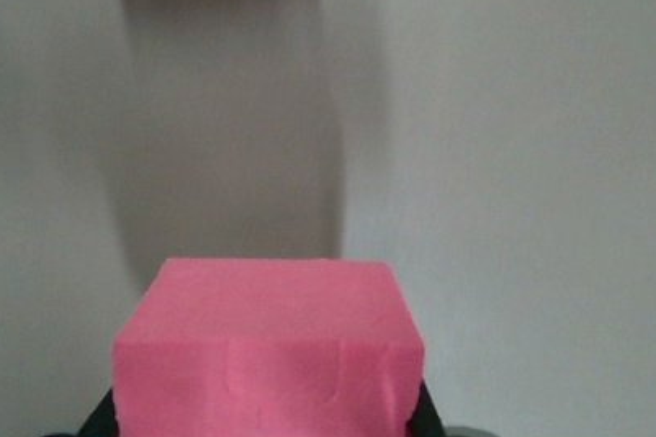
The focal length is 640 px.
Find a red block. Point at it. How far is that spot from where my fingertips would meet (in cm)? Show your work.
Where the fingertips would meet: pixel (272, 413), depth ≈ 16.4 cm
Red block: pixel (269, 375), depth ≈ 11.9 cm
Forward = object depth - fingertip depth = 11.9 - 16.4 = -4.5 cm
Right of the fingertips ≈ 0.2 cm
Down from the fingertips ≈ -2.4 cm
Straight-line distance = √(forward² + right² + down²) = √((-4.5)² + 0.2² + (-2.4)²) = 5.1 cm
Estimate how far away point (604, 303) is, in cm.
23.2
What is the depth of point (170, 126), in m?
0.205
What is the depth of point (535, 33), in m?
0.209
